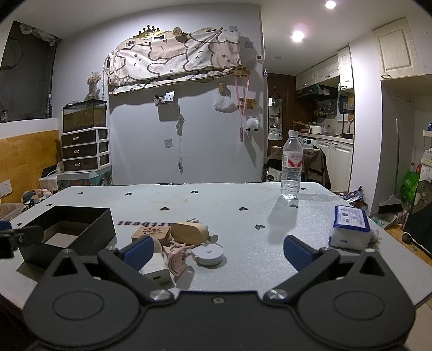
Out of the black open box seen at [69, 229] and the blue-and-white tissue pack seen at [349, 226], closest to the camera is the blue-and-white tissue pack.
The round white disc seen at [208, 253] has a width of 0.054 meters.
